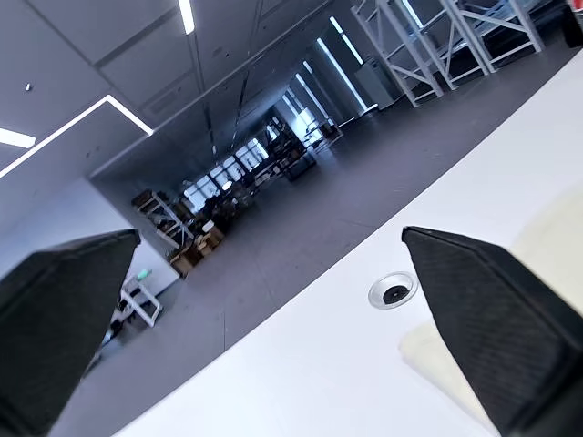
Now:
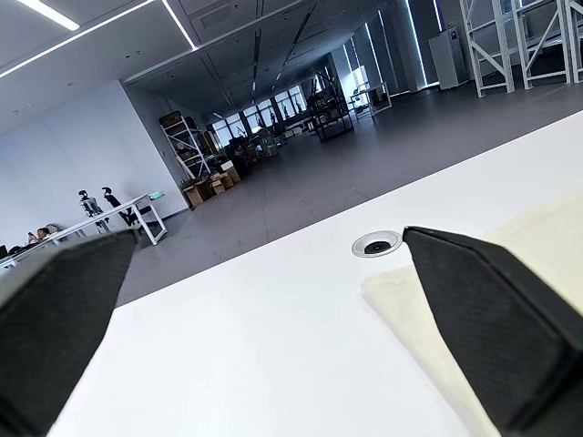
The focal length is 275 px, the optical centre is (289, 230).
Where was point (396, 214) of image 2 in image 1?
[398, 249]
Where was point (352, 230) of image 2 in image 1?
[360, 277]
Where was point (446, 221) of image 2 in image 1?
hidden
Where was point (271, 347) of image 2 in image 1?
out of view
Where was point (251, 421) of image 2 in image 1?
out of view
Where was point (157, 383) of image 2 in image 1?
out of view
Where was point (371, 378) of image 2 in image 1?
out of view
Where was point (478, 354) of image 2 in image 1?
on the gripper
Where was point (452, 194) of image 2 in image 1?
[443, 216]
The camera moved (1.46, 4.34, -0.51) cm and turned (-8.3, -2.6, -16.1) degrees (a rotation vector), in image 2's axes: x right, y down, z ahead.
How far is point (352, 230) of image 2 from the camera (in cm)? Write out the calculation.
Match in image 1: (360, 277)
Lens distortion: small
Without the rotation = (360, 277) rotated by (8.3, 2.6, 16.1) degrees = (362, 257)
Parallax in y = 257 - 230 = 27 px
Pixels from centre = 257 - 230 = 27 px
Depth = (focal length * move down - pixels from centre * move ahead) / parallax = (275 * 4.34 - 27 * (-0.51)) / 27 = (1193.5 - (-13.77)) / 27 = 1207.27 / 27 = 44.7 cm
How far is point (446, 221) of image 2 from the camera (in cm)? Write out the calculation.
Match in image 1: hidden, so can't triangulate
Depth by eye ~ 36.3 cm
